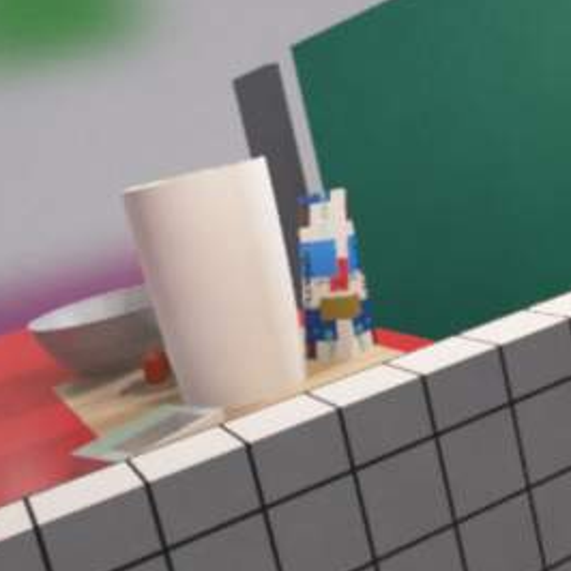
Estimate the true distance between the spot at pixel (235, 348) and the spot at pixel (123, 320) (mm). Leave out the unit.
223

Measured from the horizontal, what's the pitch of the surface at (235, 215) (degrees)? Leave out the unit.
89

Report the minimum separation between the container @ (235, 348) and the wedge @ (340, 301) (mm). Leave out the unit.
13

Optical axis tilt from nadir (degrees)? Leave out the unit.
80

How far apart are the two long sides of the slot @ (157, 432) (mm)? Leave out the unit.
36

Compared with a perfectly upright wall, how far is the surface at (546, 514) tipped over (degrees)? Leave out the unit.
0

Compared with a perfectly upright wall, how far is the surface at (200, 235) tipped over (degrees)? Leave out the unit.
1

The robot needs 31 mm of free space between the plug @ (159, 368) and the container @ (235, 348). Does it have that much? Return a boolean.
True

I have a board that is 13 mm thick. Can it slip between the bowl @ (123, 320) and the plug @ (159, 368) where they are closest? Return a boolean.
True

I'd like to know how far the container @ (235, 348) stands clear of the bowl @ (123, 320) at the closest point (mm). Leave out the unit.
101

